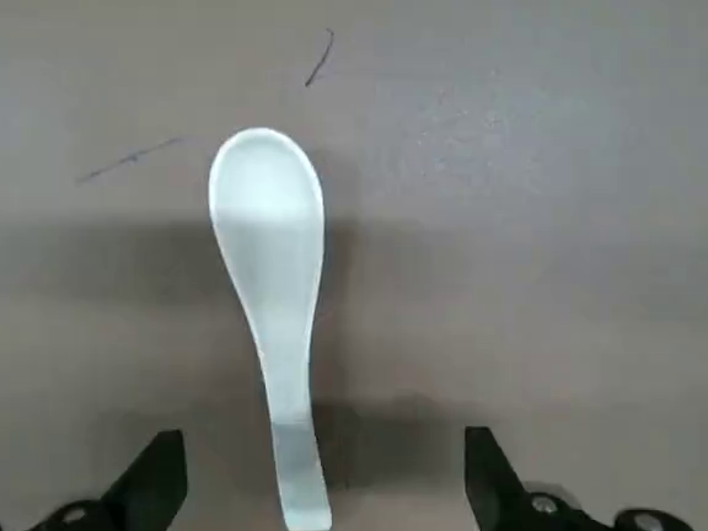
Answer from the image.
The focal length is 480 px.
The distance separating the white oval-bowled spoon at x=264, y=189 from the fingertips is 0.081 meters.
